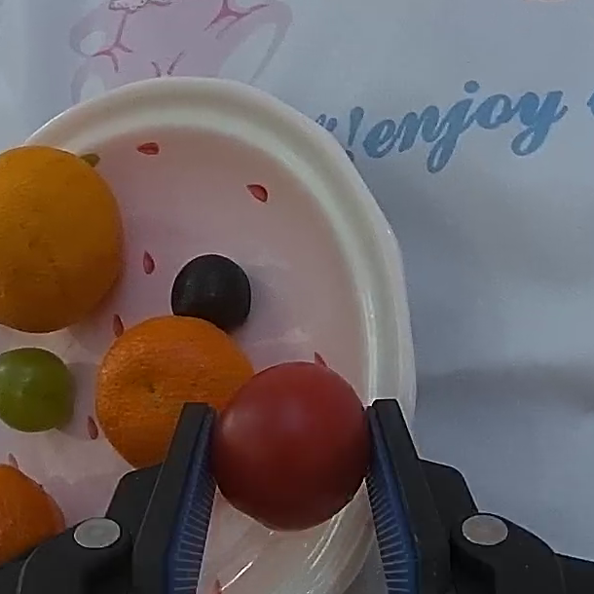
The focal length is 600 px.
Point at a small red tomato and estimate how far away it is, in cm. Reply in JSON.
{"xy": [290, 444], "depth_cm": 10.0}
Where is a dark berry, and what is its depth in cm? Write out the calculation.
Pixel: (208, 285)
Edge pixels: (175, 277), (251, 302)
Apparent span = sqrt((251 - 175)^2 + (302 - 277)^2) = 80 px
Actual span: about 2.4 cm
Depth = focal length * actual span / apparent span = 600 * 2.4 / 80 = 18.0 cm
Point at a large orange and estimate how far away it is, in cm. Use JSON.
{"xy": [35, 238], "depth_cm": 16.7}
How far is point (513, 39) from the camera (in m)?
0.156
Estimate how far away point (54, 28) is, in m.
0.252
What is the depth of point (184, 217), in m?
0.198
